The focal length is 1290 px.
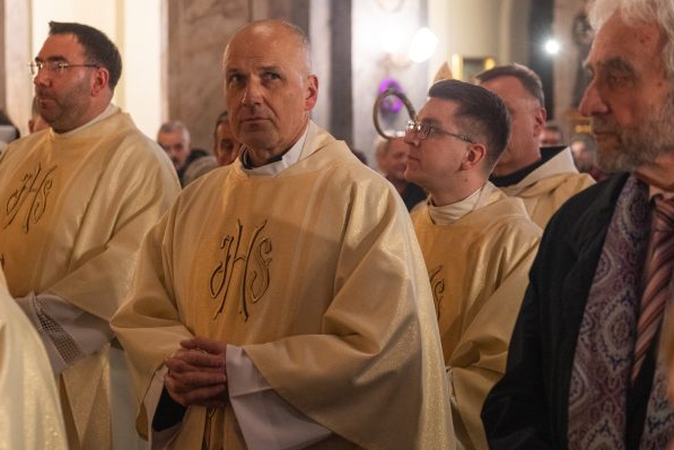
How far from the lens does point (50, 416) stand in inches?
97.9

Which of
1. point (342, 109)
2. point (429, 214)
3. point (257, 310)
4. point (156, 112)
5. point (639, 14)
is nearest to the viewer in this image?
point (639, 14)

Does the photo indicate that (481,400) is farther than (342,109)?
No

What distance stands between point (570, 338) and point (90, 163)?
2915 millimetres

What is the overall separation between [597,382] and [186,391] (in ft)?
4.15

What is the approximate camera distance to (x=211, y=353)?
347cm

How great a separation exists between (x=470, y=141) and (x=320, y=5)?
5.84m

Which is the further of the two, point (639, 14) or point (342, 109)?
point (342, 109)

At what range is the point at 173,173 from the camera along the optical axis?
209 inches

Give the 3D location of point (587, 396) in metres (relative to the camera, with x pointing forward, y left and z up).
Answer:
(2.67, -0.52, -0.36)

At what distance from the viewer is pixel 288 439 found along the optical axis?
3.46 m

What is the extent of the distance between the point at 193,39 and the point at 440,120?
227 inches

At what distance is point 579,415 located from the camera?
2.69m

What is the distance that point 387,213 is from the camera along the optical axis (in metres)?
3.63

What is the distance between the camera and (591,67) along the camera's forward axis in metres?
2.81

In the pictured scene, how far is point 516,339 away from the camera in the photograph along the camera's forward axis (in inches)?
116

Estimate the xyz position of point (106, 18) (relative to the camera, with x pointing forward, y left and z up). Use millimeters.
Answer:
(15027, 2696, 2412)

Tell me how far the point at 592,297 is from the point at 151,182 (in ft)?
9.11

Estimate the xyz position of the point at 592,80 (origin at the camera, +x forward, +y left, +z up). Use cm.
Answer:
(281, -56, 31)

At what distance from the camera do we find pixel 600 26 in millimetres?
2850

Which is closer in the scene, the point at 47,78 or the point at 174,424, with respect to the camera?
the point at 174,424

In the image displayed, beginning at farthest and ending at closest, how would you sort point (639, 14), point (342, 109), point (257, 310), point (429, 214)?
point (342, 109)
point (429, 214)
point (257, 310)
point (639, 14)

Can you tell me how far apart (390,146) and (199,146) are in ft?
9.27
